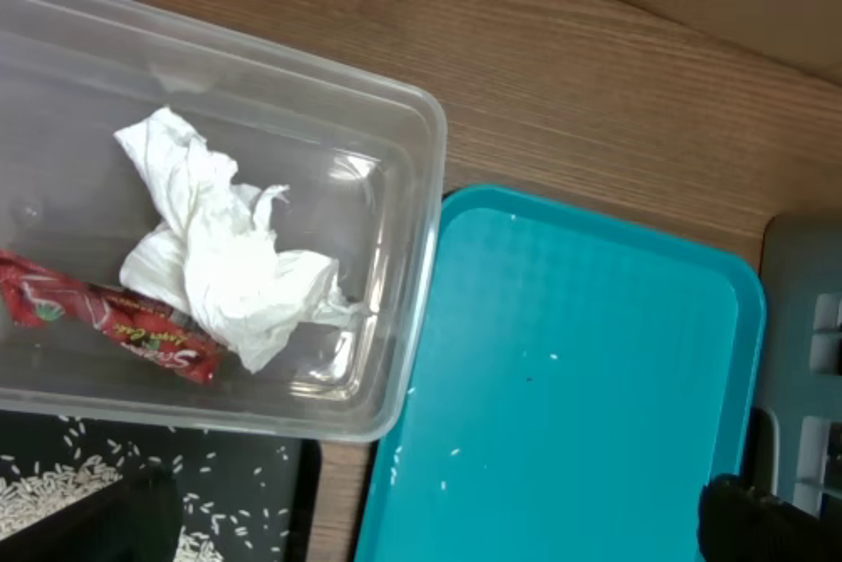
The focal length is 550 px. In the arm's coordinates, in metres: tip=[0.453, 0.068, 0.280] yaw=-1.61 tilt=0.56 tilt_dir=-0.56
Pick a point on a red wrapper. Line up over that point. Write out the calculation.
Red wrapper: pixel (44, 296)
Going straight down, the gripper lands at: (317, 363)
Gap right in the image ≈ -0.152 m
Gap up in the image ≈ 0.041 m
Image right, in the arm's axes = (cos(yaw), sin(yaw)) = (cos(-1.61), sin(-1.61)) = (-0.039, -0.999)
Image up, in the arm's axes = (-sin(yaw), cos(yaw)) = (0.999, -0.039)
Move = gap right · image right + gap up · image up = -0.152 · (-0.039, -0.999) + 0.041 · (0.999, -0.039) = (0.047, 0.150) m
Target = tip + move = (0.453, 0.068) + (0.047, 0.150) = (0.500, 0.218) m
Length of the move = √(0.047² + 0.150²) = 0.157 m
Lined up before the move (within 0.02 m)? 0.157 ≥ 0.02, so no
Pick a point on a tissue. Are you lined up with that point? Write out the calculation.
Tissue: pixel (203, 265)
Going straight down, the gripper lands at: (317, 363)
Gap right in the image ≈ -0.066 m
Gap up in the image ≈ 0.058 m
Image right, in the arm's axes = (cos(yaw), sin(yaw)) = (cos(-1.61), sin(-1.61)) = (-0.039, -0.999)
Image up, in the arm's axes = (-sin(yaw), cos(yaw)) = (0.999, -0.039)
Move = gap right · image right + gap up · image up = -0.066 · (-0.039, -0.999) + 0.058 · (0.999, -0.039) = (0.061, 0.064) m
Target = tip + move = (0.453, 0.068) + (0.061, 0.064) = (0.514, 0.132) m
Length of the move = √(0.061² + 0.064²) = 0.088 m
Lined up (within 0.02 m)? 0.088 ≥ 0.02, so no
